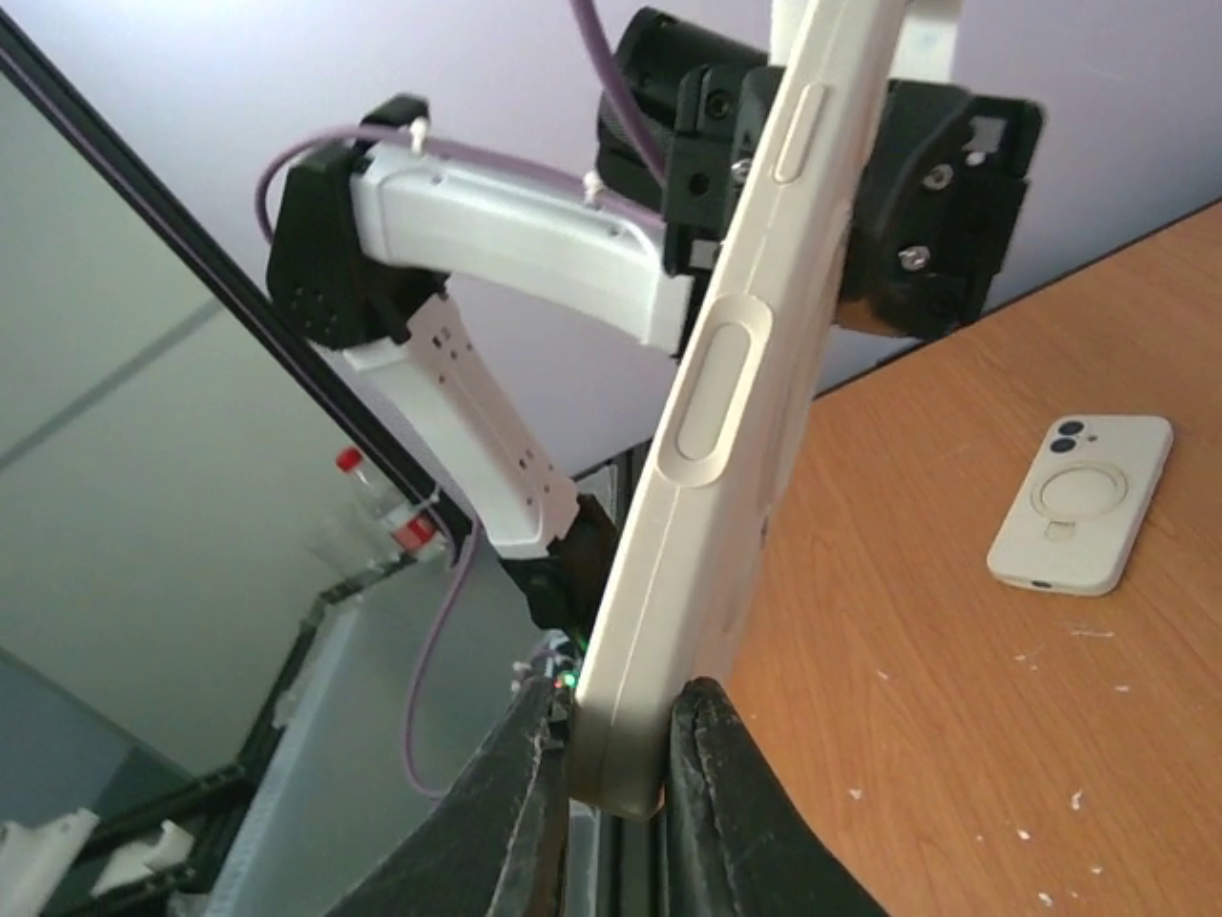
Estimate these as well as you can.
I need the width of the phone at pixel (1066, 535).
7.7 centimeters
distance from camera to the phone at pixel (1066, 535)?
47.1 centimeters
